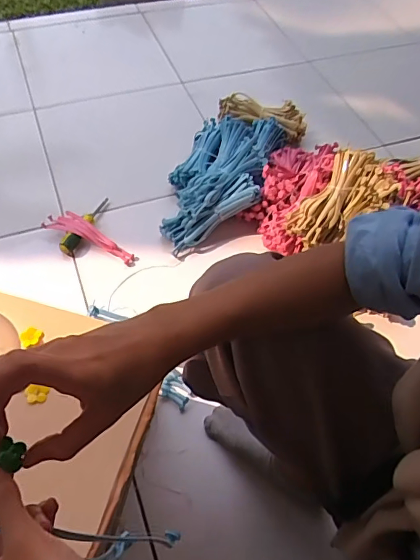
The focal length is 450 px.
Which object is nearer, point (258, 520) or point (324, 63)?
point (258, 520)

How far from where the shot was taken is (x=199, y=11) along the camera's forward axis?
4.474 feet

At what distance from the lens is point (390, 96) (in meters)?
1.203

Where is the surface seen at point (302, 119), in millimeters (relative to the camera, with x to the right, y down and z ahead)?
(218, -375, 1043)

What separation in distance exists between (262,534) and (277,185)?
1.922ft

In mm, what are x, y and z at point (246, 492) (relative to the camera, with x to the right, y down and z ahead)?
(53, 310, 652)

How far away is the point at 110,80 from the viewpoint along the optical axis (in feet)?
3.748

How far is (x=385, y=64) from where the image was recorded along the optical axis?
49.45 inches

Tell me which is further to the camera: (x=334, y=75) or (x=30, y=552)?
(x=334, y=75)

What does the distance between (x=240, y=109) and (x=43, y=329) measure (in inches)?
29.50

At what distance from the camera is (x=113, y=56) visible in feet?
3.844

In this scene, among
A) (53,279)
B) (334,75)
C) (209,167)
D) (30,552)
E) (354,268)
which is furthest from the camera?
(334,75)

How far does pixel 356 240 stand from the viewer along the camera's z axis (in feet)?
1.192

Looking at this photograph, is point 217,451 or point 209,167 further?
point 209,167

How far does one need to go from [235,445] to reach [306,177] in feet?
1.651

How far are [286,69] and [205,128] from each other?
0.377m

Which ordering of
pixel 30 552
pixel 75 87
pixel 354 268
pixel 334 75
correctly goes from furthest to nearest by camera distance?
pixel 334 75, pixel 75 87, pixel 354 268, pixel 30 552

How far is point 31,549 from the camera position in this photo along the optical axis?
0.227 meters

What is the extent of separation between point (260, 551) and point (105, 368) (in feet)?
1.670

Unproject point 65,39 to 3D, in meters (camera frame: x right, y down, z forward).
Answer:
(-0.377, -0.628, 1.164)

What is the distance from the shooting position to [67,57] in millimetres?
1147

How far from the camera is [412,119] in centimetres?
117.8

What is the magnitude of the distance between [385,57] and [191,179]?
30.26 inches
